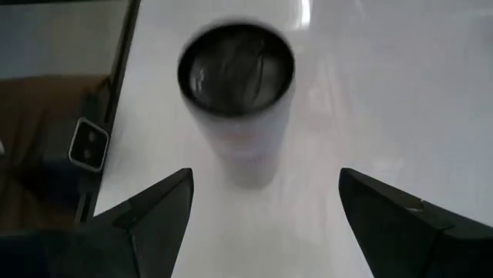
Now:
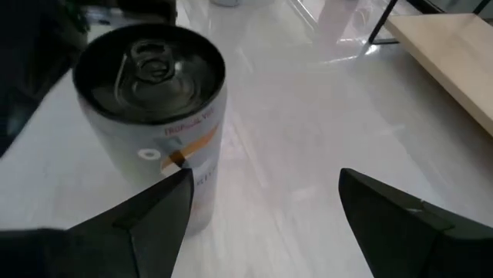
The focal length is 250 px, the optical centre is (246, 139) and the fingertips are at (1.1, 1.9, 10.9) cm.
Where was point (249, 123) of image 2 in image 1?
[345, 81]
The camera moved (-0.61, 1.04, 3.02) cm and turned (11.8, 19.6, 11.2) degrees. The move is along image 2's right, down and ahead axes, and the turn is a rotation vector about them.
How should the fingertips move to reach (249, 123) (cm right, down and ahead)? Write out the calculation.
In image 1: (345, 81)
Lens distortion: small
Corrected for the turn = (345, 81) rotated by (-11.8, -19.6, -11.2) degrees = (247, 127)
Shift in y = 127 - 123 = 4 px, too small to triangulate
Depth by eye ≈ 28.3 cm
Right of the camera = (x - centre x) × depth / focal length = (249 - 246) × 28.3 / 250 = 0.3 cm
Down from the camera = (y - centre y) × depth / focal length = (123 - 139) × 28.3 / 250 = -1.8 cm
Offset = (right, down, depth) - fingertips = (0.3, -1.8, 28.3) - (1.1, 1.9, 10.9) = (-0.8, -3.7, 17.4) cm
Between the fingers? no
